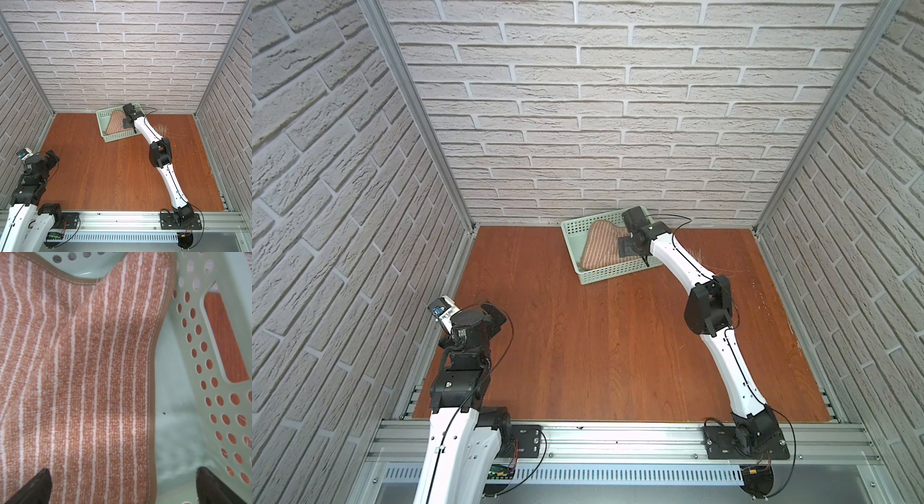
Query: can u tell if the square dishcloth at <45, 386> is left or right of gripper
Result: Left
Query: Going 10 centimetres along the direction the fingers point: short of the square dishcloth at <45, 386> still? Reply YES or NO.
Result: NO
Query: Per the end effector's camera, does it need to go up or down to point at the square dishcloth at <45, 386>?
Result: Up
